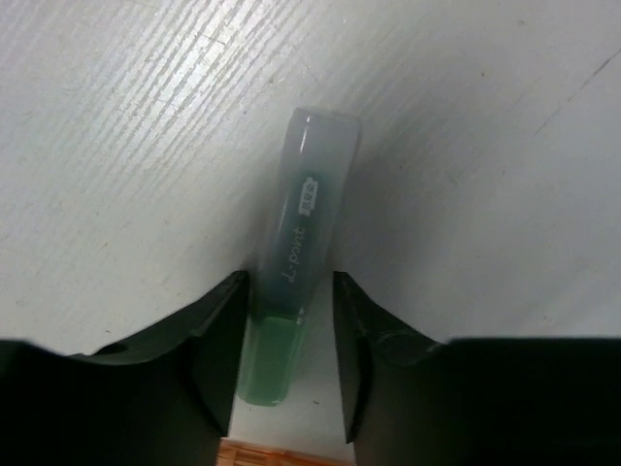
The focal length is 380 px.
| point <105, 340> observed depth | 15.8 cm. |
